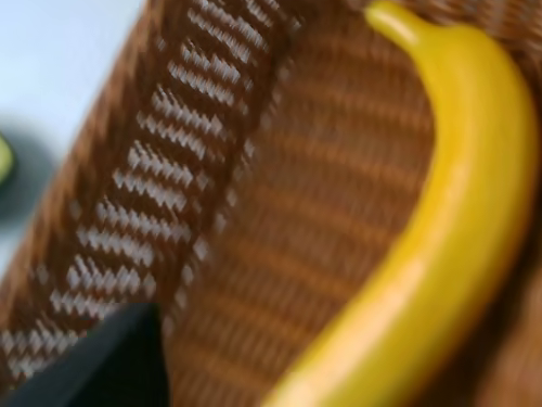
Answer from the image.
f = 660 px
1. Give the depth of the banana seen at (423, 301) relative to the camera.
About 224 mm.
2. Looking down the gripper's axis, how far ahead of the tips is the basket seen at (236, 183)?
About 178 mm.
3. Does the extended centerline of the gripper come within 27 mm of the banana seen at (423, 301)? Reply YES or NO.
NO.
